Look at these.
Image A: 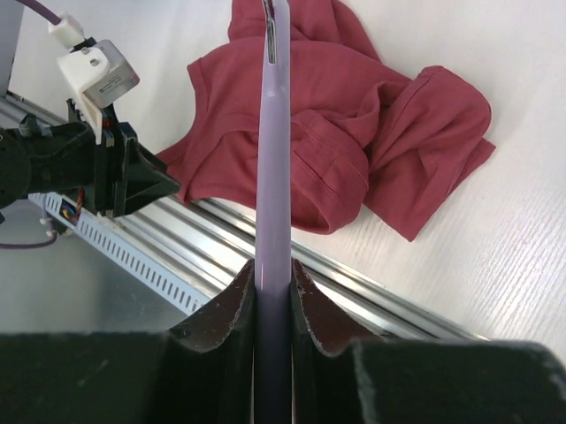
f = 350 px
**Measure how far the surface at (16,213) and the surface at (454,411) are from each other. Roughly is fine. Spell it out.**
Seventy-seven centimetres

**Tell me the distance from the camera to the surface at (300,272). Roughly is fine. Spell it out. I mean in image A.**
Twelve centimetres

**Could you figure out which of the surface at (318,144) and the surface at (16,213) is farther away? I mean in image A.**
The surface at (16,213)

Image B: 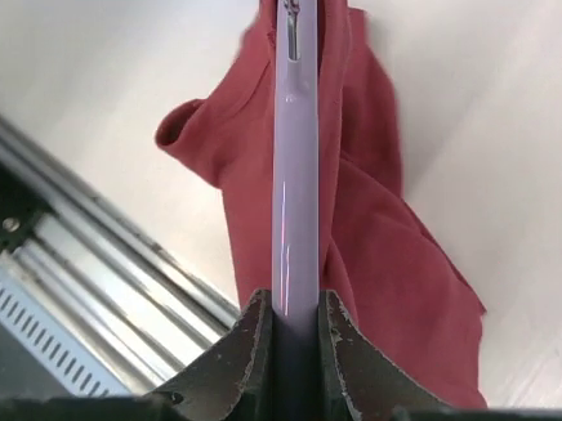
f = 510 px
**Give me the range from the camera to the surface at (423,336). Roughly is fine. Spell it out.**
Thirty-four centimetres

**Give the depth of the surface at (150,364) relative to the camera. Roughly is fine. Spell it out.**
Forty-four centimetres

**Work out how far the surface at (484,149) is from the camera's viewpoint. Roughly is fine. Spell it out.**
Thirty-eight centimetres

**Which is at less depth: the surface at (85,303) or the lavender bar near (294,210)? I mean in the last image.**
The lavender bar near (294,210)

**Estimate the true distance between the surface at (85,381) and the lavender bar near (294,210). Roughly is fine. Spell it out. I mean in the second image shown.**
Forty centimetres

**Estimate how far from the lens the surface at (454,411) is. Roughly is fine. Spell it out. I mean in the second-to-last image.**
Three centimetres

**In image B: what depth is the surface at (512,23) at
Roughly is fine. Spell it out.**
Thirty-nine centimetres

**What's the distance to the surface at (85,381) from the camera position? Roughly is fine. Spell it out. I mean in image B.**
Forty-five centimetres

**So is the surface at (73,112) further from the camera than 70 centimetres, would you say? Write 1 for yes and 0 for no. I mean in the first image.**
0

